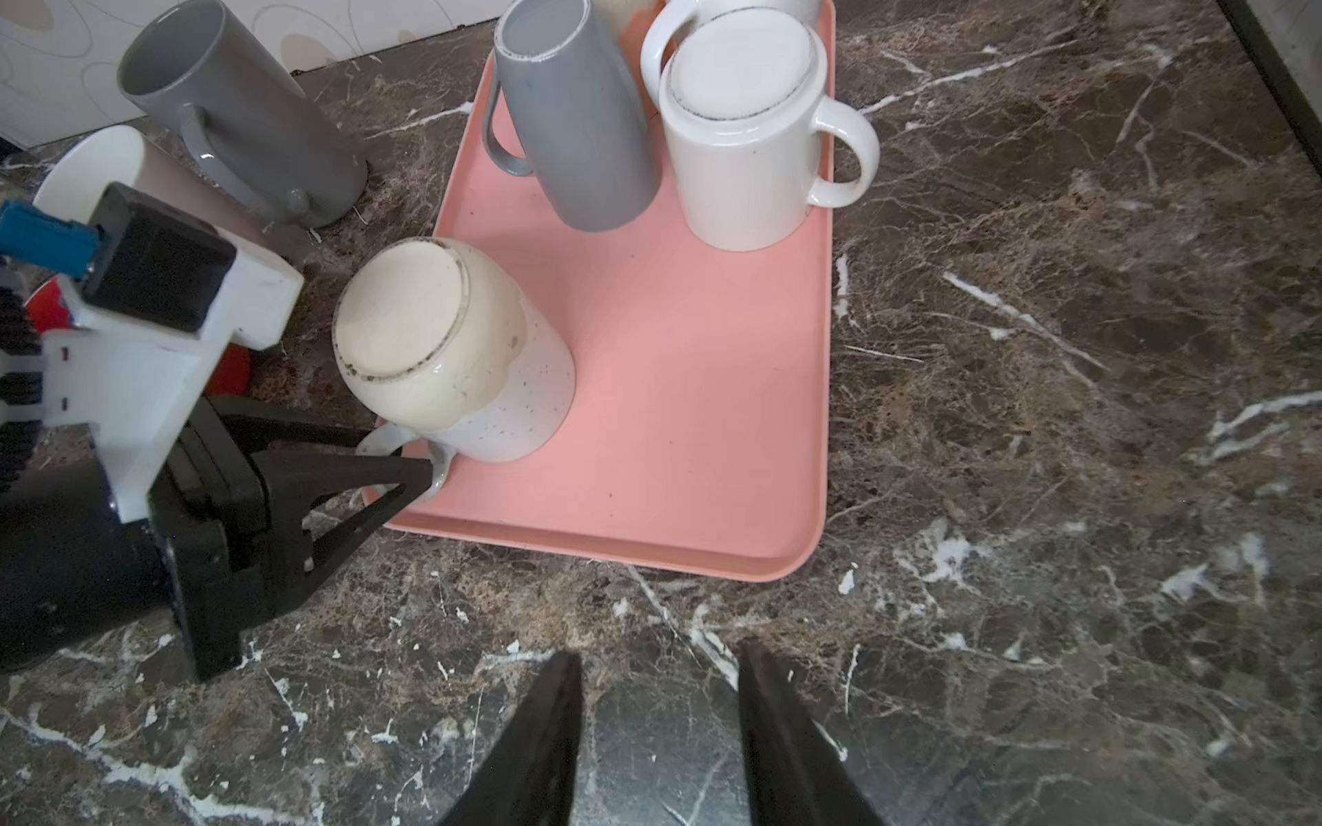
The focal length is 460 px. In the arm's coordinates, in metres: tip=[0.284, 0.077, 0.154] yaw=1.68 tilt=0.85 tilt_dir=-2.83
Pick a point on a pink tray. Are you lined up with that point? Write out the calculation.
Pink tray: pixel (677, 477)
Spot straight below the gripper: (722, 627)
Offset right in the image ≈ -0.021 m
Offset up in the image ≈ 0.070 m
Image right, in the arm's axes = (cos(yaw), sin(yaw)) = (cos(1.68), sin(1.68)) = (-0.109, 0.994)
Image up, in the arm's axes = (-sin(yaw), cos(yaw)) = (-0.994, -0.109)
Move = offset right × image right + offset up × image up = -0.021 × (-0.109, 0.994) + 0.070 × (-0.994, -0.109) = (-0.067, -0.029) m
Goal = tip + move = (0.284, 0.077) + (-0.067, -0.029) = (0.217, 0.048) m
Length of the move = √((-0.067)² + (-0.029)²) = 0.073 m
Lined up (within 0.02 m)? 0.073 ≥ 0.02, so no
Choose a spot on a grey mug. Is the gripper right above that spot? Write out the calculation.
Grey mug: pixel (200, 76)
Spot straight below the gripper: (722, 627)
Offset right in the image ≈ -0.282 m
Offset up in the image ≈ 0.287 m
Image right, in the arm's axes = (cos(yaw), sin(yaw)) = (cos(1.68), sin(1.68)) = (-0.109, 0.994)
Image up, in the arm's axes = (-sin(yaw), cos(yaw)) = (-0.994, -0.109)
Move = offset right × image right + offset up × image up = -0.282 × (-0.109, 0.994) + 0.287 × (-0.994, -0.109) = (-0.255, -0.312) m
Goal = tip + move = (0.284, 0.077) + (-0.255, -0.312) = (0.029, -0.235) m
Length of the move = √((-0.255)² + (-0.312)²) = 0.403 m
Lined up (within 0.02 m)? 0.403 ≥ 0.02, so no
